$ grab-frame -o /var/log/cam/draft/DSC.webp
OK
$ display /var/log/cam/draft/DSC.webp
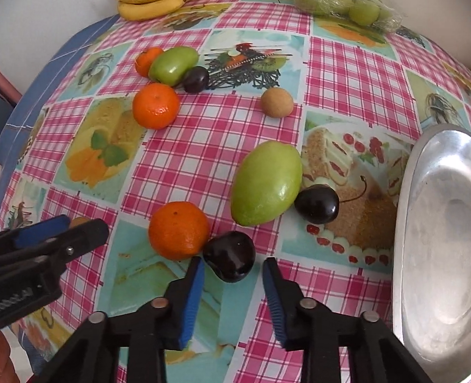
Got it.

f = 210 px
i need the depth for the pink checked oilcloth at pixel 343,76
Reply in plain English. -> Depth: 174 millimeters.
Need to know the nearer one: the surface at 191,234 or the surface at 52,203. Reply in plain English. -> The surface at 191,234 is nearer the lens.
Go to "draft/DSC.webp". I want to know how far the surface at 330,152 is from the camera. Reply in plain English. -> I'd estimate 150 millimeters.
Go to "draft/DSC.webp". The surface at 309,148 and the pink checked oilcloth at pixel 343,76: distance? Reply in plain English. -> Estimated: 102 millimeters.
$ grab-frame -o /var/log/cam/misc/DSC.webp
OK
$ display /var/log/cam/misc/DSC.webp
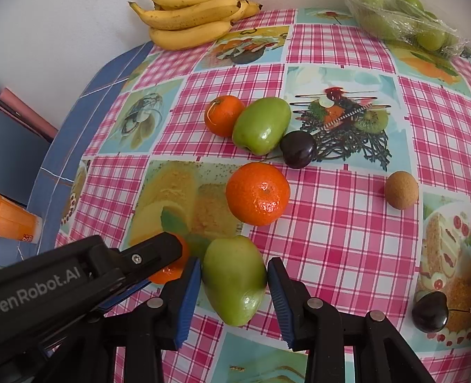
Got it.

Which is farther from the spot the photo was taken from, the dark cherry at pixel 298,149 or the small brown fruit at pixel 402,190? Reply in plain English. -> The dark cherry.
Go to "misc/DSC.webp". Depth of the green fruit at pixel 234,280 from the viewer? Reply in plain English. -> Roughly 104 millimeters.
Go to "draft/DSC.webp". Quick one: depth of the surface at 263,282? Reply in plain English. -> About 111 millimeters.
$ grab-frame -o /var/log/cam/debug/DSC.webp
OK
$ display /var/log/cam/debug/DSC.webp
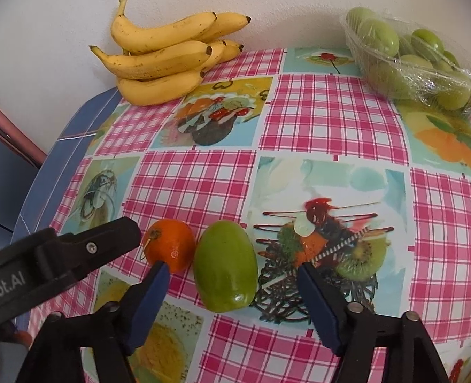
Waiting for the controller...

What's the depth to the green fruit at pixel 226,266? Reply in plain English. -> About 109 millimeters.
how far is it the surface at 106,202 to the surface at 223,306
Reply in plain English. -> 181 millimeters
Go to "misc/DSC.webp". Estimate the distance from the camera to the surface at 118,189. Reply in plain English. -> 218 millimeters or so.
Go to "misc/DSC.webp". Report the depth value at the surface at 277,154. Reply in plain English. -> Maybe 166 millimeters.
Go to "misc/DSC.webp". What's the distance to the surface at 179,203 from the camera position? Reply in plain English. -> Roughly 180 millimeters.
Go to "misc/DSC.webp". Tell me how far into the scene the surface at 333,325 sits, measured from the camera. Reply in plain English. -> I'd estimate 60 millimeters.
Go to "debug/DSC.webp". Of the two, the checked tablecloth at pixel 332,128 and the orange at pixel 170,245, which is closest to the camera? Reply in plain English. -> Going with the orange.
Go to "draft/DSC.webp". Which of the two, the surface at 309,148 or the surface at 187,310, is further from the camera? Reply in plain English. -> The surface at 309,148 is further.
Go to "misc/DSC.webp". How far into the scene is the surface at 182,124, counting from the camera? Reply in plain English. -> The depth is 220 millimeters.
